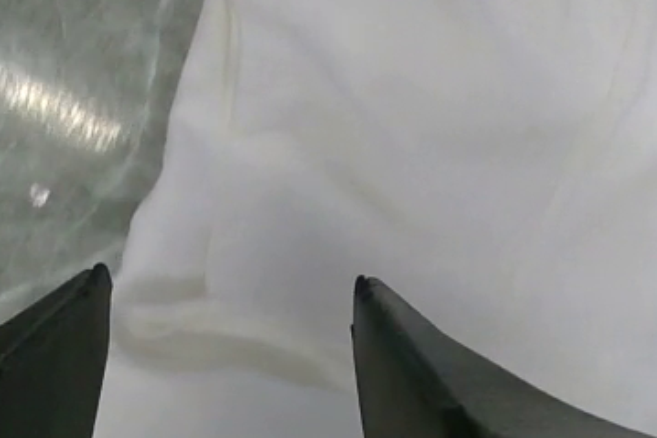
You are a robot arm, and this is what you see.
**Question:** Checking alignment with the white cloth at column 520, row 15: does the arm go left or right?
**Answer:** right

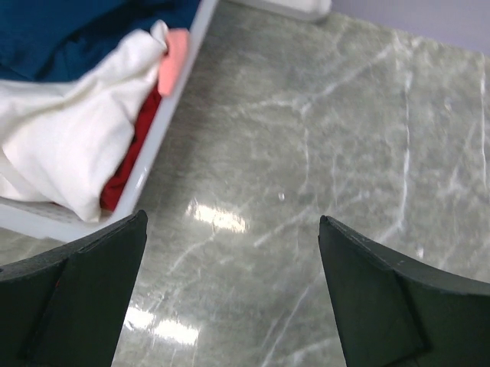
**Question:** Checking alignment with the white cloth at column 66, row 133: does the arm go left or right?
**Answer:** left

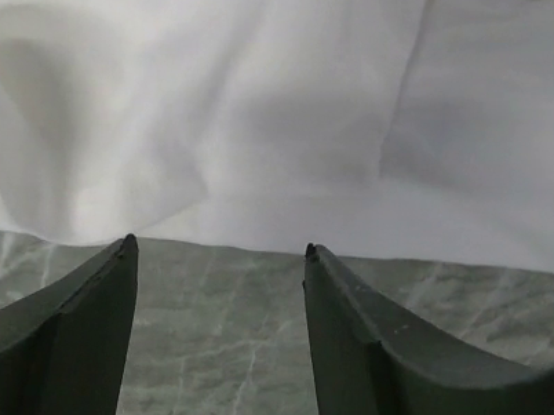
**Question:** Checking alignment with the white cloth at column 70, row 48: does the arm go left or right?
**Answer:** left

